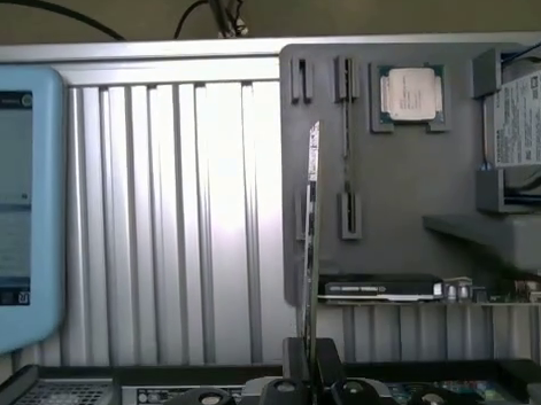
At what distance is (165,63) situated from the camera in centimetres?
37.5

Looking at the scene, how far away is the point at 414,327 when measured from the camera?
1.270 feet

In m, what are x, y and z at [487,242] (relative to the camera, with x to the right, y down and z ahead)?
(0.130, 0.024, 0.271)

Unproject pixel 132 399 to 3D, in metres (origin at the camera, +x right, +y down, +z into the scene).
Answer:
(-0.110, 0.157, 0.366)

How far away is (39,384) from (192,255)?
0.158 metres

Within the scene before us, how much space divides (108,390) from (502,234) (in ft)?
1.000

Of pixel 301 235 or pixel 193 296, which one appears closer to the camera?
pixel 301 235

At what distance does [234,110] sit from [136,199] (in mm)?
111

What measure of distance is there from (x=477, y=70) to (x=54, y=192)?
35.0cm

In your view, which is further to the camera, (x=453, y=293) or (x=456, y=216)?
(x=456, y=216)

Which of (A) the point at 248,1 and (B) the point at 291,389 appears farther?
(A) the point at 248,1

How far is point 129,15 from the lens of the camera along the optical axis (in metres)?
1.211

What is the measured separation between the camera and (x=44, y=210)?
1.123 ft

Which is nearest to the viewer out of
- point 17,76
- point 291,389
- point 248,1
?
point 291,389

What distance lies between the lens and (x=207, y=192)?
0.380 m

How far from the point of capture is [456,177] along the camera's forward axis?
37.6 cm

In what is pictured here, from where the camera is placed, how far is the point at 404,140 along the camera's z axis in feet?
1.224

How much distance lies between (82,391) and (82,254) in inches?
4.20

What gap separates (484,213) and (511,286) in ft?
0.255

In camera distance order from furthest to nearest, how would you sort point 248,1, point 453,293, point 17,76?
point 248,1
point 17,76
point 453,293

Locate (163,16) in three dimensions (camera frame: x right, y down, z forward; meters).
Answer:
(-0.292, -0.510, 1.213)

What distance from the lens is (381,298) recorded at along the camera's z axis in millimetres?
303

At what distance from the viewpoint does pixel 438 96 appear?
0.360m
